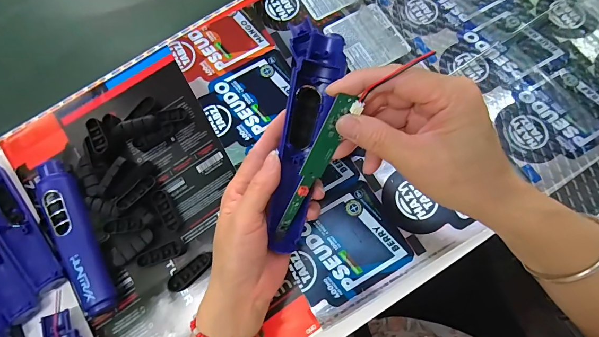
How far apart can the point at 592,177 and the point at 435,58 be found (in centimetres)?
20.4

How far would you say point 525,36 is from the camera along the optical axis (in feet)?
1.273

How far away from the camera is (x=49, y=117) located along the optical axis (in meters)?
0.374

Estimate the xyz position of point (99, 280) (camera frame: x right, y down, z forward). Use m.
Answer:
(-0.198, 0.110, 0.315)

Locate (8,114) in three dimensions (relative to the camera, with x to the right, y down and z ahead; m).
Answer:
(-0.391, -0.073, 0.427)

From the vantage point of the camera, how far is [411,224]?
1.075 feet

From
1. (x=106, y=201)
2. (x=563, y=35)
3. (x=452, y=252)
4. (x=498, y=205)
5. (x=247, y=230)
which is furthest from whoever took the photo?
(x=563, y=35)

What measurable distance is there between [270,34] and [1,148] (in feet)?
1.121

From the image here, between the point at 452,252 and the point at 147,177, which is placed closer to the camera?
the point at 452,252

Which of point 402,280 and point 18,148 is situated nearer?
point 402,280

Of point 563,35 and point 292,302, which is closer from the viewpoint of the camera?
point 292,302

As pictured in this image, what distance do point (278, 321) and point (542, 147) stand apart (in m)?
0.331

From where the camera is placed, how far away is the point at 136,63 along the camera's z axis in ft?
1.292

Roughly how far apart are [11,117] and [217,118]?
0.976 feet

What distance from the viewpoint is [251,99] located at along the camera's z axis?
37.9cm

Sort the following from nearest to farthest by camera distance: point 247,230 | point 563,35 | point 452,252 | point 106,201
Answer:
point 247,230
point 452,252
point 106,201
point 563,35

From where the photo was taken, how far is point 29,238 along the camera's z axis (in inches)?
13.60

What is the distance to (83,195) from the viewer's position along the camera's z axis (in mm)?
347

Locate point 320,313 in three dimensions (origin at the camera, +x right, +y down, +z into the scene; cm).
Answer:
(2.0, 14.0, 30.8)

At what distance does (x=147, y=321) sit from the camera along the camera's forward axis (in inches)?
12.68

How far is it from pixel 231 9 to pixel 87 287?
353 millimetres

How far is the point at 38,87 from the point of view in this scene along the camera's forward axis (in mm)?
445

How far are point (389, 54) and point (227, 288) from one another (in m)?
0.317
